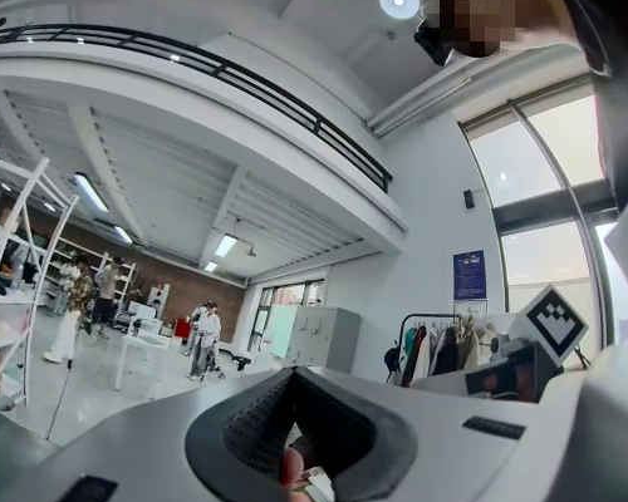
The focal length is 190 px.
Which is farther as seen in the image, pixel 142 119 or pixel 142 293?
pixel 142 293

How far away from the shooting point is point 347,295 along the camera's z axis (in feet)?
9.011

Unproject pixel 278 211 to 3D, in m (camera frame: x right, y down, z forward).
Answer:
(-0.478, -0.545, 2.539)

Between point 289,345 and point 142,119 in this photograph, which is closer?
point 142,119

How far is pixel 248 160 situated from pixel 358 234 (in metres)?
1.411

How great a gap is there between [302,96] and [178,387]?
490.3 centimetres

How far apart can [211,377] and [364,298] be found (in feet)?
11.203

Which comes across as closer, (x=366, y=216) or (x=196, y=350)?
(x=366, y=216)

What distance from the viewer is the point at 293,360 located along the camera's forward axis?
2.273 meters

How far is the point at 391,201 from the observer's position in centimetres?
220.2

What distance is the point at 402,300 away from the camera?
2032 mm

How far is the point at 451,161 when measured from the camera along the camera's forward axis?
83.13 inches

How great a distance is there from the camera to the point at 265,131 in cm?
144.4

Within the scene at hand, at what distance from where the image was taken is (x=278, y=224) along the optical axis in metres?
2.846

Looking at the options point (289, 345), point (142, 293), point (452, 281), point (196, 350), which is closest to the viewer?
point (452, 281)

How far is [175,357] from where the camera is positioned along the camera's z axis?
3.433 metres

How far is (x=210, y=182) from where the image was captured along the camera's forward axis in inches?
85.20

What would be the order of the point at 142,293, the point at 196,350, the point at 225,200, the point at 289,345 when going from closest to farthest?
the point at 225,200, the point at 289,345, the point at 196,350, the point at 142,293

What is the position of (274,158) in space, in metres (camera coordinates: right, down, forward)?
(-0.303, -0.750, 1.448)

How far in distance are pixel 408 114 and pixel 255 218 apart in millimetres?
3097

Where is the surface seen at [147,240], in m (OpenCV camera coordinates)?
(-4.962, -0.452, 4.479)

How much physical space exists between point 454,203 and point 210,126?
8.131 feet

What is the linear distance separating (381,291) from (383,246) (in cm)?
56.3
